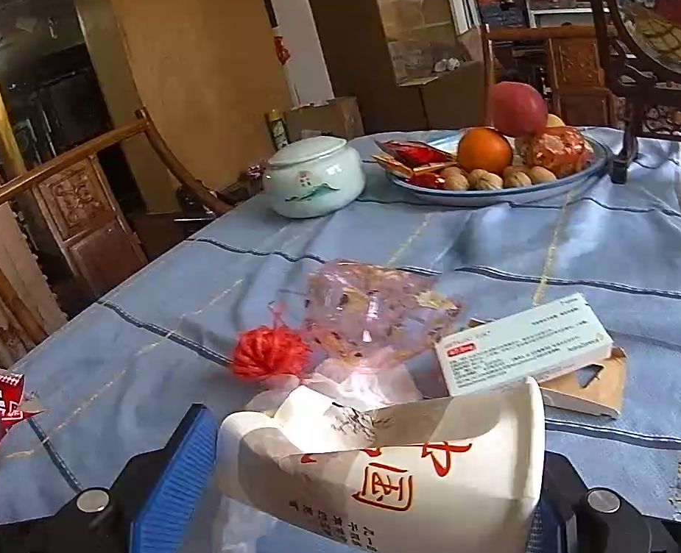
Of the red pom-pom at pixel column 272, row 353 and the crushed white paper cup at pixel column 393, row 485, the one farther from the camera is the red pom-pom.
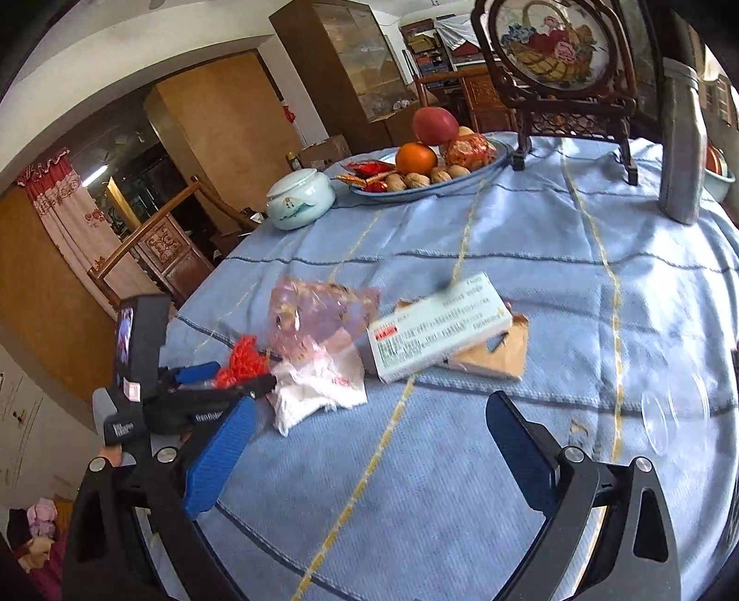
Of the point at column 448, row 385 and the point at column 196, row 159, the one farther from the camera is the point at column 196, row 159.
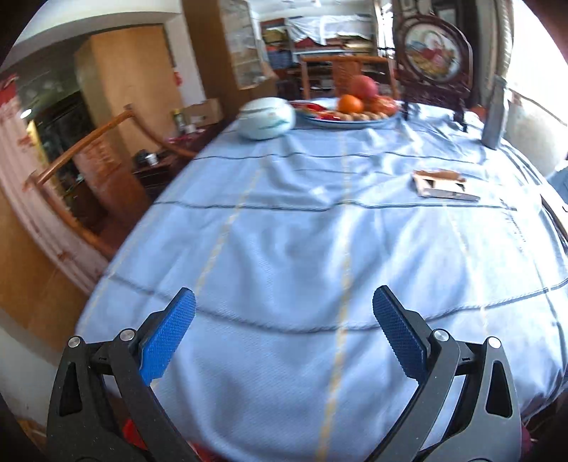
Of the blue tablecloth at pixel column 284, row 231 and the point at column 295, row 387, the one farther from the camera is the blue tablecloth at pixel column 284, row 231.
